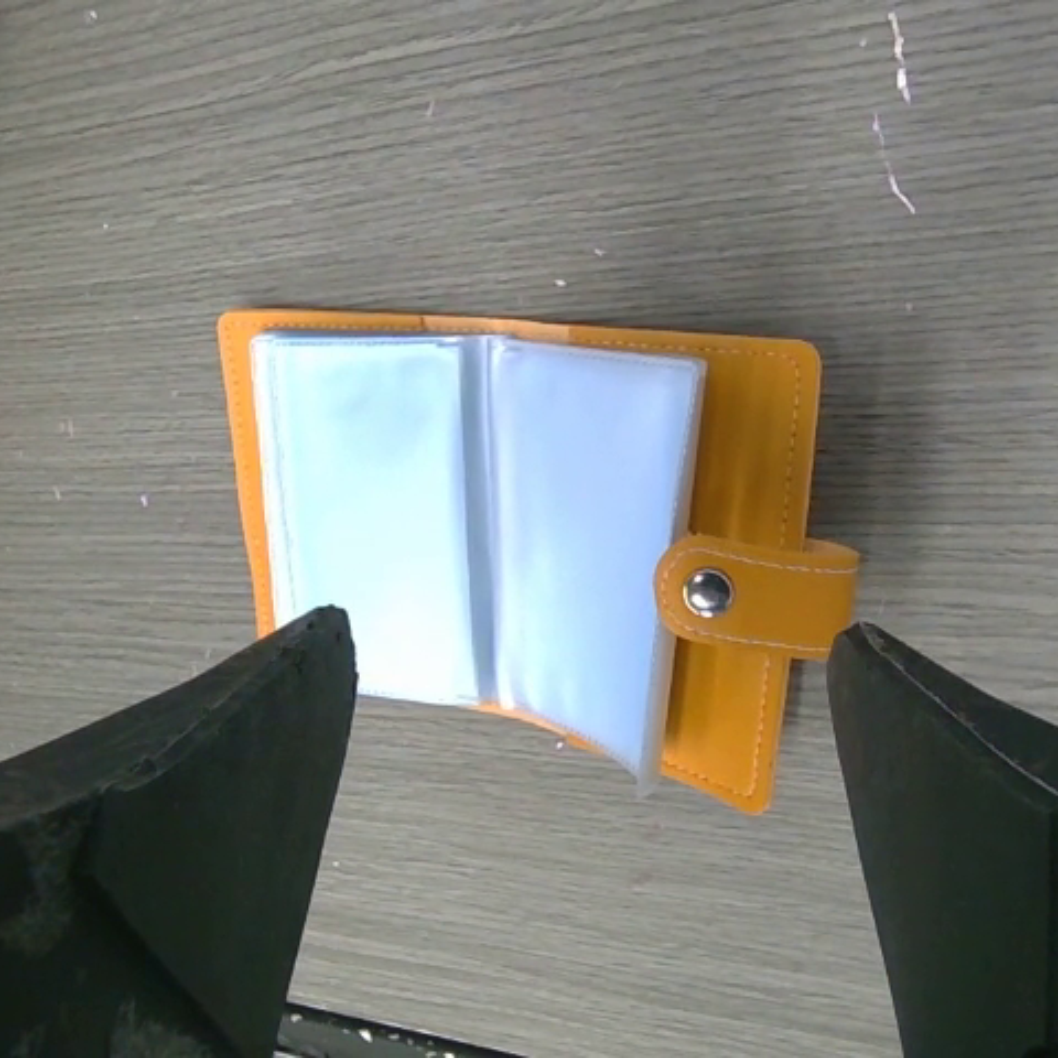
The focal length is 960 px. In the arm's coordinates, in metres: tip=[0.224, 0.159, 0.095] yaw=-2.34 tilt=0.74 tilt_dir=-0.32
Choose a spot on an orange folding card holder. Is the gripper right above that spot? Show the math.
Orange folding card holder: pixel (787, 571)
Where the gripper would land: (666, 578)
Gap right in the picture ~ 0.022 m
Gap up in the picture ~ 0.002 m
Picture right, in the arm's axes = (cos(yaw), sin(yaw)) = (cos(-2.34), sin(-2.34)) = (-0.696, -0.718)
Picture up, in the arm's axes = (-sin(yaw), cos(yaw)) = (0.718, -0.696)
Move = gap right * picture right + gap up * picture up = 0.022 * (-0.696, -0.718) + 0.002 * (0.718, -0.696) = (-0.014, -0.017) m
Target = tip + move = (0.224, 0.159) + (-0.014, -0.017) = (0.210, 0.142) m
Distance to move = sqrt((-0.014)**2 + (-0.017)**2) = 0.022 m
Lined up (within 0.02 m)? 0.022 >= 0.02, so no
